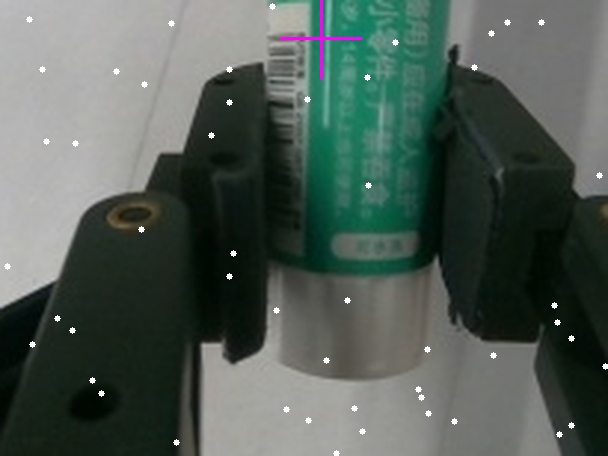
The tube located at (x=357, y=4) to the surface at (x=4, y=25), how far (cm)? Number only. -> 16.2
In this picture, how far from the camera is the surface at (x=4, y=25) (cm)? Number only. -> 19.9
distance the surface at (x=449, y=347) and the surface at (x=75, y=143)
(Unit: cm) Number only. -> 11.5
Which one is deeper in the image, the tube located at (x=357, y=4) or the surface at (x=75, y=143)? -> surface at (x=75, y=143)
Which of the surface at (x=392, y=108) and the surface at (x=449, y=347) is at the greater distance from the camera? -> surface at (x=449, y=347)
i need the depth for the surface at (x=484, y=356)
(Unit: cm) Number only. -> 13.5
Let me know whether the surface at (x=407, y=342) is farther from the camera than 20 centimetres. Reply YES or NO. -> NO
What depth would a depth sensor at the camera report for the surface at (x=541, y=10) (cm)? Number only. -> 14.2
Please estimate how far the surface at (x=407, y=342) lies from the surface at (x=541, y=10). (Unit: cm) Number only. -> 9.2
